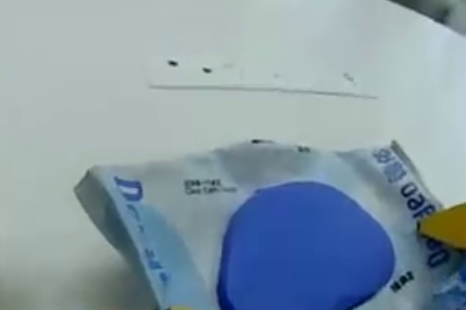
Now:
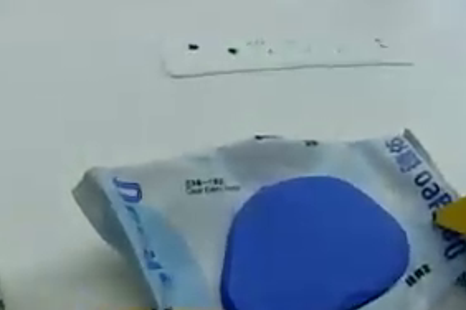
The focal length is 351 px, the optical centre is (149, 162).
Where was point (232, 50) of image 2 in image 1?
[206, 69]
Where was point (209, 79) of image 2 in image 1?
[186, 92]
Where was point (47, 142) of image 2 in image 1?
[38, 129]
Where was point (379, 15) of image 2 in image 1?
[355, 52]
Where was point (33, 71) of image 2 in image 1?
[31, 68]
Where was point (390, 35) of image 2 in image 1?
[363, 70]
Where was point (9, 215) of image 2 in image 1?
out of view
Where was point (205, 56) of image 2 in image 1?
[186, 72]
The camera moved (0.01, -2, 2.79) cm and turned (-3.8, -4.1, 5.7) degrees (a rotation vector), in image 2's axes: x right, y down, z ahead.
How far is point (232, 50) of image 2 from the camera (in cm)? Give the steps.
Same point in image 1: (206, 69)
Lens distortion: too large to triangulate
Depth by eye: about 28.6 cm
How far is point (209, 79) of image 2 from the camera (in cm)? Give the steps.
Same point in image 1: (186, 92)
Lens distortion: small
Corrected for the turn = (186, 92) rotated by (3.8, 4.1, -5.7) degrees = (204, 62)
Disparity in y = 62 - 79 = -17 px
Pixels from centre = 62 - 162 = -100 px
Depth = (focal length * move down - pixels from centre * move ahead) / disparity = (351 * (-2) - (-100) * 2.79) / (-17) = (-702 - (-279)) / (-17) = -423 / (-17) = 24.9 cm
